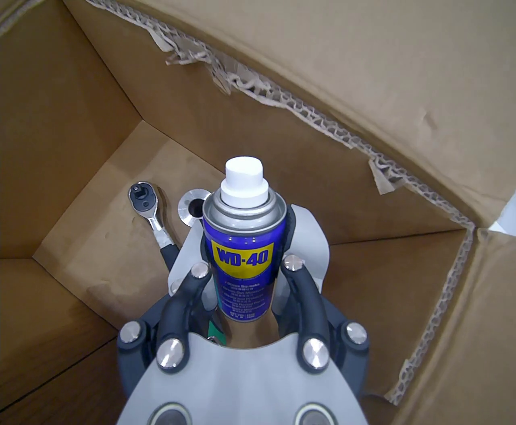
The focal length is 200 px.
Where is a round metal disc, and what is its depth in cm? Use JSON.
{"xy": [196, 194], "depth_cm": 20.5}
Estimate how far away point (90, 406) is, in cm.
13.5
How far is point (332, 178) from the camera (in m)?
0.117
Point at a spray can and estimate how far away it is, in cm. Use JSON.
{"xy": [244, 214], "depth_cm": 8.3}
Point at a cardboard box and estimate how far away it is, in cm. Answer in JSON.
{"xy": [95, 111], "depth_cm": 18.4}
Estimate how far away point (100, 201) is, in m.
0.226
